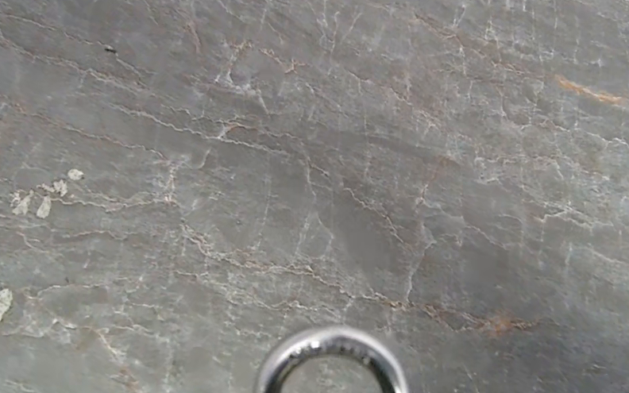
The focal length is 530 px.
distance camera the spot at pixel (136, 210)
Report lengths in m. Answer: Roughly 0.287 m
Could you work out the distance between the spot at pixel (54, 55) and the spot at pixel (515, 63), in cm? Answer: Roughly 29.2 cm
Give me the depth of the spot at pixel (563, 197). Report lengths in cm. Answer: Roughly 35.7 cm
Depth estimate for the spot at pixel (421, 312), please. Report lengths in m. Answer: Roughly 0.316 m
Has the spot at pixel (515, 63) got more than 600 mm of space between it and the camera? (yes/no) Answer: No
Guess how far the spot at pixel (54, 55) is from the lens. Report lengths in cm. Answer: Roughly 29.2 cm
